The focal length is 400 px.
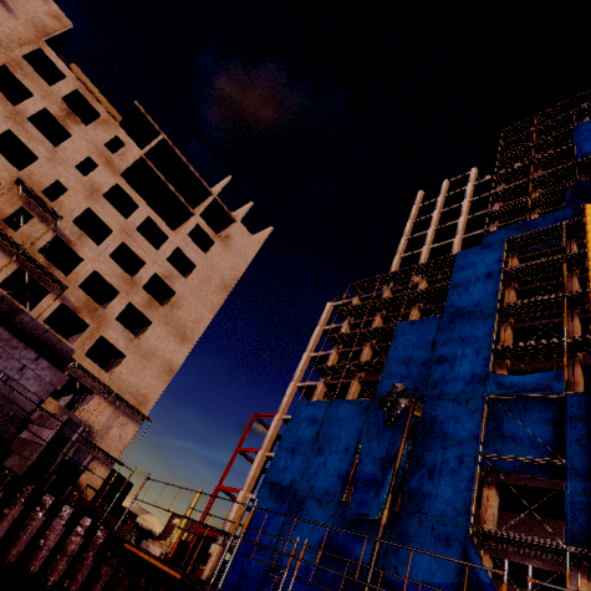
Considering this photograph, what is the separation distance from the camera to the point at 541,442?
21.9m

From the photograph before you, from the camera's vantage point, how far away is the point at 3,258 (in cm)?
2787

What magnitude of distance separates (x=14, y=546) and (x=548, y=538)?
27296 millimetres

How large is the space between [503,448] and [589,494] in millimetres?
4524

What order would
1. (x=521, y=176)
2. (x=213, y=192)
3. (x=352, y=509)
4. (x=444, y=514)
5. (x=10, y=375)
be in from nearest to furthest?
(x=10, y=375)
(x=444, y=514)
(x=352, y=509)
(x=213, y=192)
(x=521, y=176)

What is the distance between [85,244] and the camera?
3260cm

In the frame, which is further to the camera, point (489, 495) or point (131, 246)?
point (131, 246)

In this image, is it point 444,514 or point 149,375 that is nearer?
point 444,514

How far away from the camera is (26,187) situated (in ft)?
95.2

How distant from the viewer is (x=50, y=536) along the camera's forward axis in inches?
299

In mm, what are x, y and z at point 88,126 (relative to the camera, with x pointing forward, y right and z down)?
(35264, -18958, -15385)

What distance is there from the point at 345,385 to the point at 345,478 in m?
11.6

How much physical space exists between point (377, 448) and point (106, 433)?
21095 mm

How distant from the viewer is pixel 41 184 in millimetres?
31083

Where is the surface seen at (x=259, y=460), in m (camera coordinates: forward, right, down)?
(36.13, -3.50, 15.39)

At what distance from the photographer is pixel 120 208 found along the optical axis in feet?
129

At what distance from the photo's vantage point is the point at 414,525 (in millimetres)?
22241

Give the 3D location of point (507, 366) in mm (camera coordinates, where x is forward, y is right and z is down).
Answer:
(28669, 14282, 4933)

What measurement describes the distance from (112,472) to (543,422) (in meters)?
38.0

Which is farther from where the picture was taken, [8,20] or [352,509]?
[8,20]

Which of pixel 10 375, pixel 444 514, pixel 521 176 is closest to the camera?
pixel 10 375

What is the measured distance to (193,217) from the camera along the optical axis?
1650 inches

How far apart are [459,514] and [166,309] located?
1103 inches
